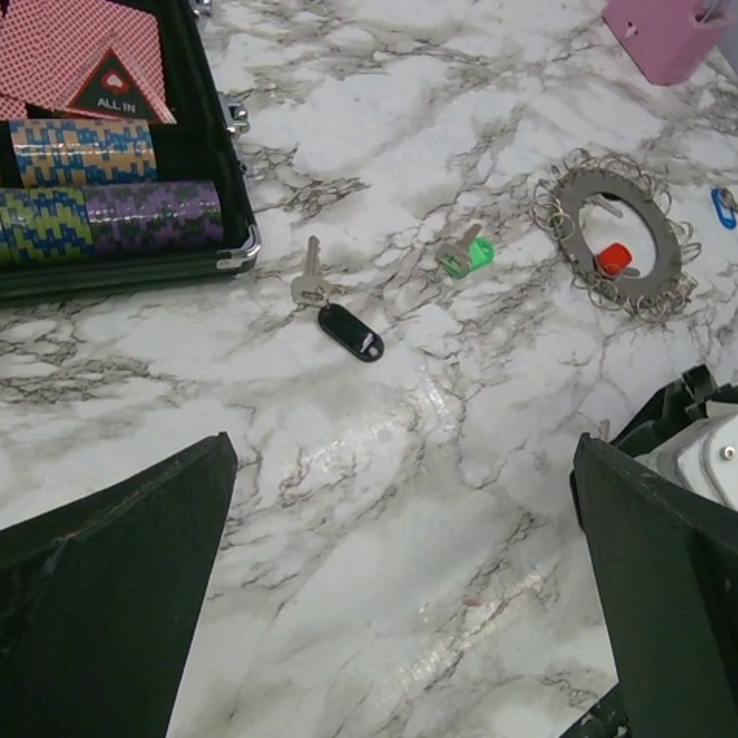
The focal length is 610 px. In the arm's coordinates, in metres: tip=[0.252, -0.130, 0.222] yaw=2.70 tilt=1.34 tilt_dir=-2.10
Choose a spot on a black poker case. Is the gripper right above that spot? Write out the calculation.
Black poker case: pixel (196, 147)
Where the gripper would land: (274, 569)
Error right in the image ≈ -0.079 m
Error up in the image ≈ 0.233 m
Image right, in the arm's axes = (cos(yaw), sin(yaw)) = (cos(2.70), sin(2.70)) = (-0.904, 0.427)
Image up, in the arm's axes = (-sin(yaw), cos(yaw)) = (-0.427, -0.904)
Move = error right · image right + error up · image up = -0.079 · (-0.904, 0.427) + 0.233 · (-0.427, -0.904) = (-0.028, -0.244) m
Target = tip + move = (0.252, -0.130) + (-0.028, -0.244) = (0.224, -0.374) m
Distance to move = √((-0.028)² + (-0.244)²) = 0.246 m
Lined up (within 0.02 m)? 0.246 ≥ 0.02, so no
